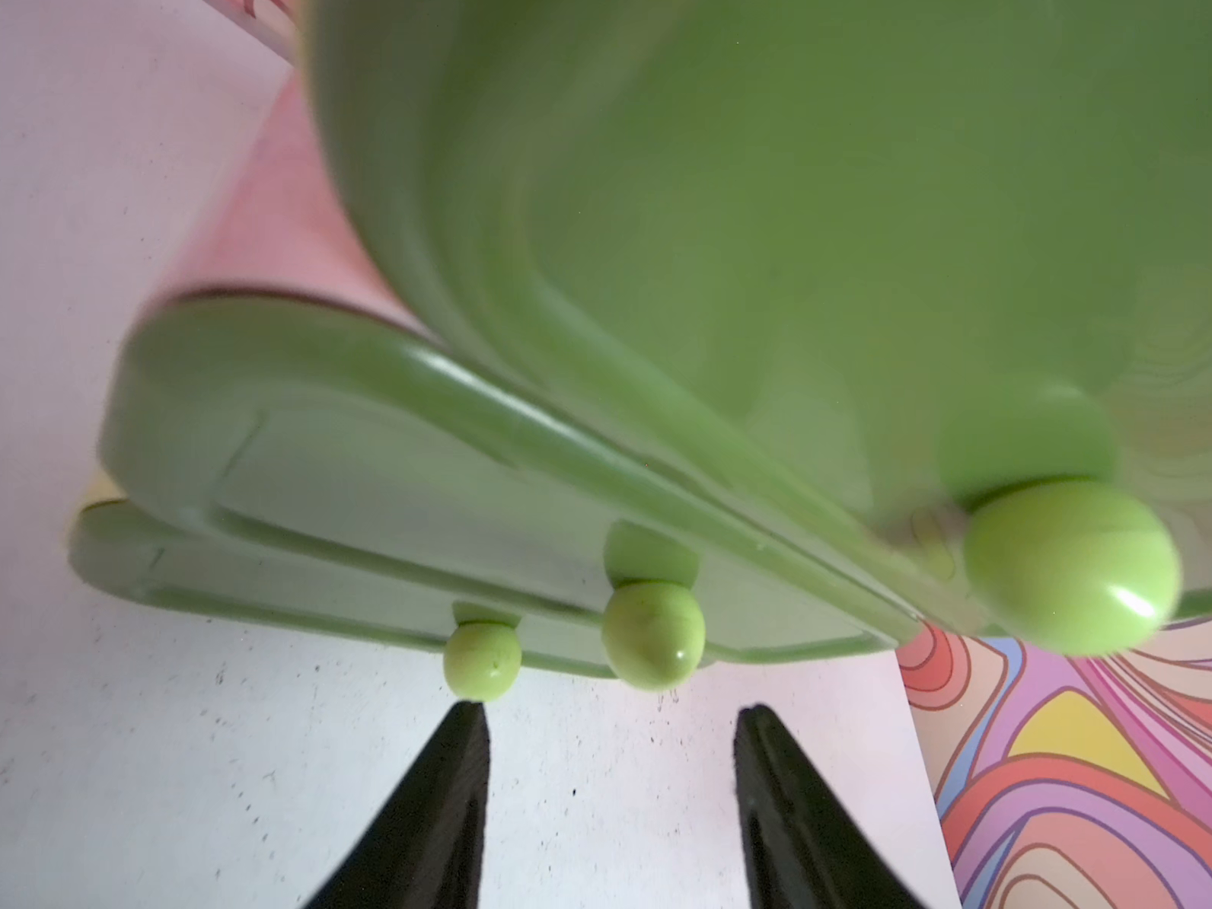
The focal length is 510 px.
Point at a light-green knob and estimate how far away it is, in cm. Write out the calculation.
Position in the image: (1073, 561)
Endpoints: (1056, 482), (1091, 655)
Size in the image = √((1091 - 1056)² + (655 - 482)²) = 177 px
Physical size ≈ 2.1 cm
Distance = focal length × physical size / size in the image = 510 × 2.1 / 177 = 6.1 cm
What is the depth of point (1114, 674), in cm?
50.2
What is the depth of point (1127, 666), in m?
0.497
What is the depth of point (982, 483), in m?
0.070
